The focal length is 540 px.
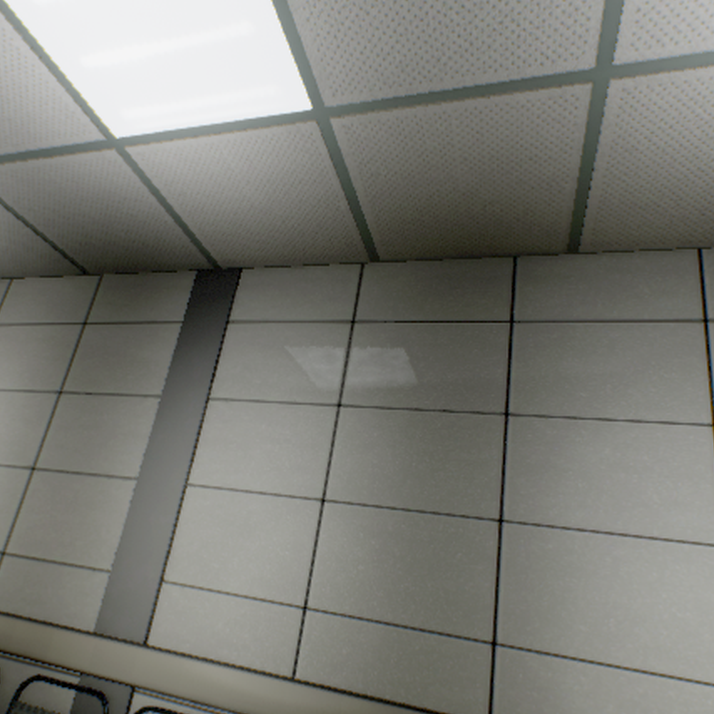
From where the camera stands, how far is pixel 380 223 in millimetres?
2727

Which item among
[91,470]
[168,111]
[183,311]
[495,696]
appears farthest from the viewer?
[183,311]

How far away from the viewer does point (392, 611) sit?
7.29 feet

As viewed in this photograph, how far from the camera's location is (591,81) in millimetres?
1939

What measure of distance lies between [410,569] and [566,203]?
1740 millimetres

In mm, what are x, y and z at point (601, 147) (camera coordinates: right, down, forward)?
(931, -792, 2162)

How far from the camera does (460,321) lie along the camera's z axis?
2.76m

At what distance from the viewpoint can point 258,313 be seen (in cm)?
312

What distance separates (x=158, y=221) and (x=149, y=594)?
196cm

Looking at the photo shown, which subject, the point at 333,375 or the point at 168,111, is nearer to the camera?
the point at 168,111

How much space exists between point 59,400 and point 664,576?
329 cm

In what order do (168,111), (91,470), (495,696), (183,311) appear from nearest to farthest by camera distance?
1. (495,696)
2. (168,111)
3. (91,470)
4. (183,311)

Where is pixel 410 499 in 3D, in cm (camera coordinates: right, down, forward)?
(24, 66, 242)

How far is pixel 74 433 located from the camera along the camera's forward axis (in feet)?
10.1

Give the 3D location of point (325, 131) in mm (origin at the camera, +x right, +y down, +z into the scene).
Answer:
(-136, -919, 2274)

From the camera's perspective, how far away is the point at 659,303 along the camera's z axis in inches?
100

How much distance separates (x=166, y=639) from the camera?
2.40m

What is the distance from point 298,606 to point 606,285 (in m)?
2.09

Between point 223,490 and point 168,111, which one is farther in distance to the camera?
point 223,490

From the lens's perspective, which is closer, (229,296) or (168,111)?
(168,111)

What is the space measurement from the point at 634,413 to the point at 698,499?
41 cm

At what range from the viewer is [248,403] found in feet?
9.40

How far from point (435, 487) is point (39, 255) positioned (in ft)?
9.60
